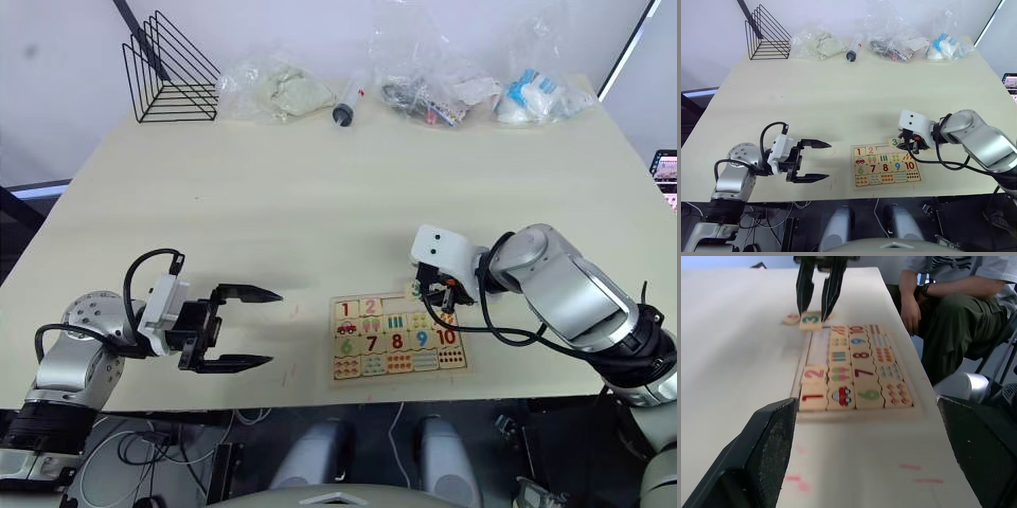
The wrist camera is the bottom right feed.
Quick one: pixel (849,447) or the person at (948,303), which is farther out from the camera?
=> the person at (948,303)
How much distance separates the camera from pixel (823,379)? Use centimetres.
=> approximately 23.9 centimetres
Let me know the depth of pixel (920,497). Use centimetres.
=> approximately 14.4 centimetres
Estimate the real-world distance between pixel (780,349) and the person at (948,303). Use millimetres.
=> approximately 727 millimetres
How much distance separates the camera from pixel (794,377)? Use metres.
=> approximately 0.246 metres
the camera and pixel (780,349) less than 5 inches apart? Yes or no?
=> no
